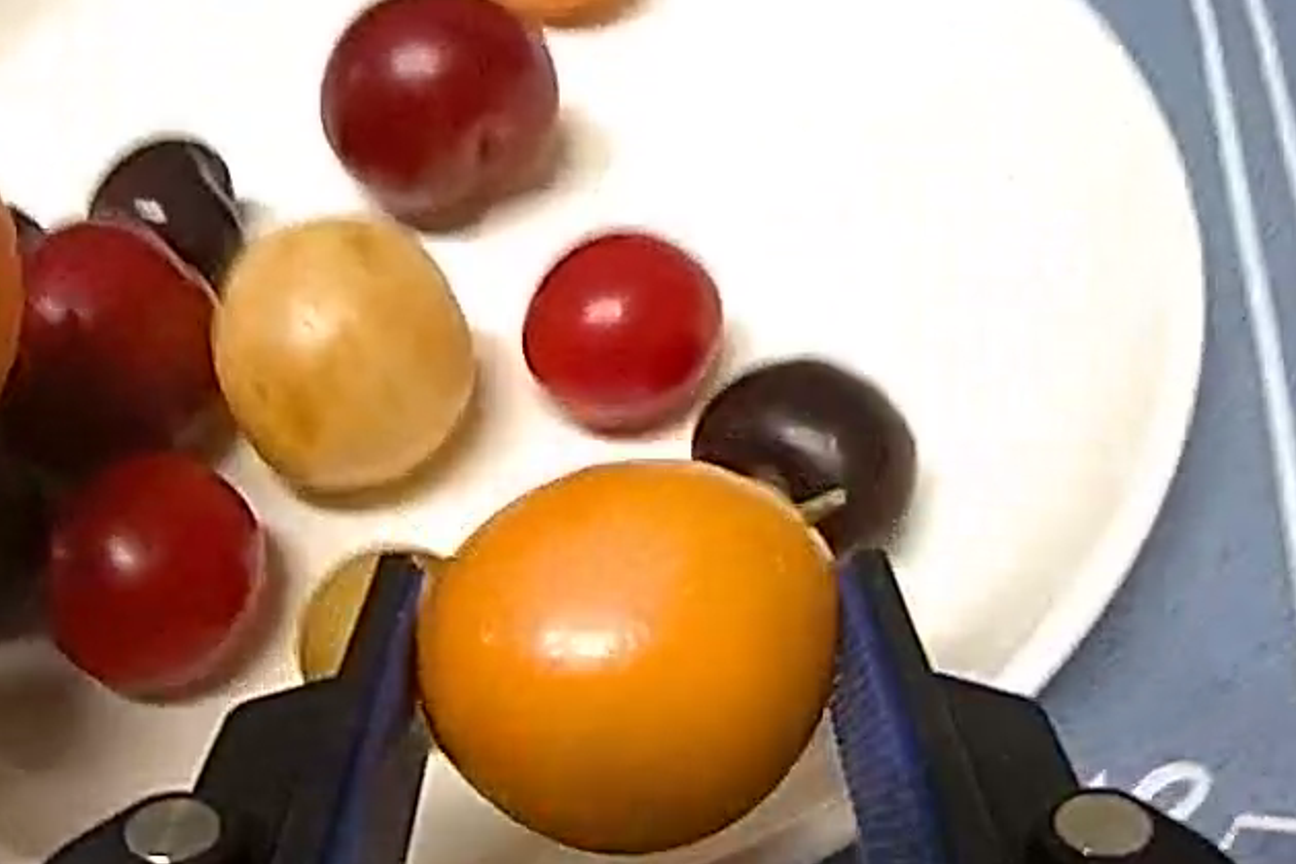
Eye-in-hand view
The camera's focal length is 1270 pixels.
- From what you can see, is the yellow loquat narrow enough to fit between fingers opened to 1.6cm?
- No
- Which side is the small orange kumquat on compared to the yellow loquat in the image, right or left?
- Right
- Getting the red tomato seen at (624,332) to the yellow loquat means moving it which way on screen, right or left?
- Left
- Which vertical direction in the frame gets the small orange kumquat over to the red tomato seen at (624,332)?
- Up
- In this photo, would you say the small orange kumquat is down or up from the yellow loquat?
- Down
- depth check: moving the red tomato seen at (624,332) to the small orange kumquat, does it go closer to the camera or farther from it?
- Closer
